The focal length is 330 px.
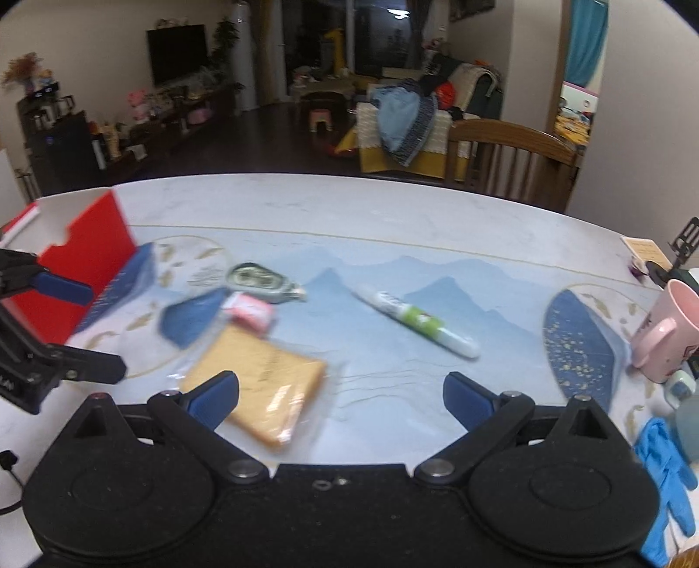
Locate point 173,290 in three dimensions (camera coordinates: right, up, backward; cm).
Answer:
(-20.2, 1.1, -35.2)

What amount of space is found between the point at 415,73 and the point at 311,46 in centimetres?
153.5

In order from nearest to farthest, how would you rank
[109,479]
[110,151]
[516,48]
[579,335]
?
[109,479], [579,335], [516,48], [110,151]

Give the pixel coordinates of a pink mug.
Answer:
[669, 332]

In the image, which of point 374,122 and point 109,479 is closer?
point 109,479

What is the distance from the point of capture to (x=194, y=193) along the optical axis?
533mm

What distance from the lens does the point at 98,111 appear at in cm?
187.1

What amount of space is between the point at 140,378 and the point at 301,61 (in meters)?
4.953

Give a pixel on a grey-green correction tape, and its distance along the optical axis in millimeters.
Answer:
[258, 278], 342 millimeters

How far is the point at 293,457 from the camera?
0.222m

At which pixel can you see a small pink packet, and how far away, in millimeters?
[249, 310], 292 millimeters

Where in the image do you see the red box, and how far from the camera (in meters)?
(83, 262), 0.313 meters

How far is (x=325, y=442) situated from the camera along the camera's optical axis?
0.231 meters

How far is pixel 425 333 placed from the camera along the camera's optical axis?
0.960 feet

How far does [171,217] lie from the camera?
47.6 cm

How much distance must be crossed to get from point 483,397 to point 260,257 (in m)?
0.338

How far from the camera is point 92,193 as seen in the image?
1.151 feet

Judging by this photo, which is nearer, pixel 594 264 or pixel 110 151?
pixel 594 264

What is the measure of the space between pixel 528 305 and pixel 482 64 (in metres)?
2.166

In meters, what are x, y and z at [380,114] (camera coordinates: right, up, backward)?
(0.199, 0.984, -1.526)

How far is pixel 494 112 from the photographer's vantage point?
4.989 feet
